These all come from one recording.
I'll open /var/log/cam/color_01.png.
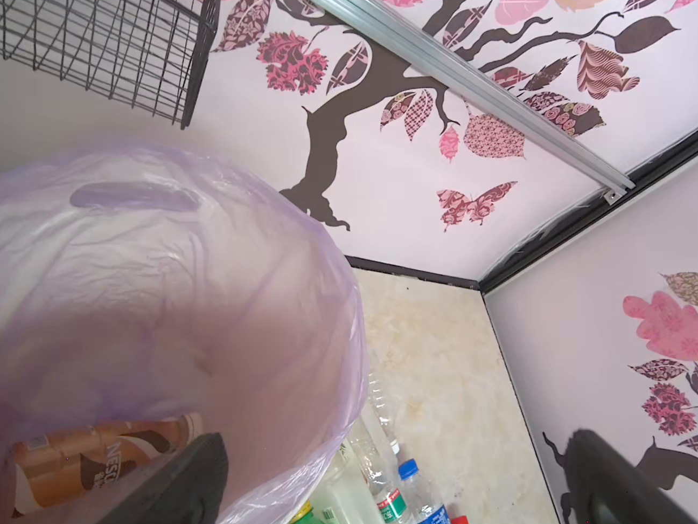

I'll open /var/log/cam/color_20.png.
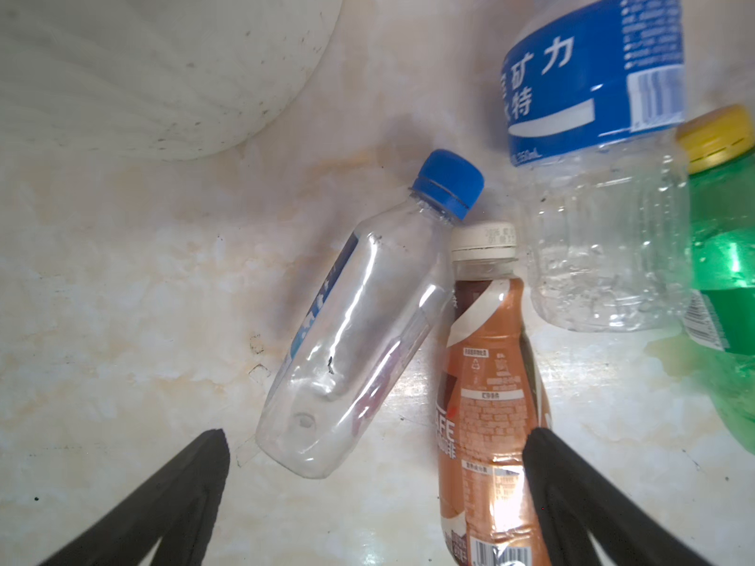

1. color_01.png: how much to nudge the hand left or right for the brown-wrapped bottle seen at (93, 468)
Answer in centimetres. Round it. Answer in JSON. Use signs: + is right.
{"right_cm": -28}
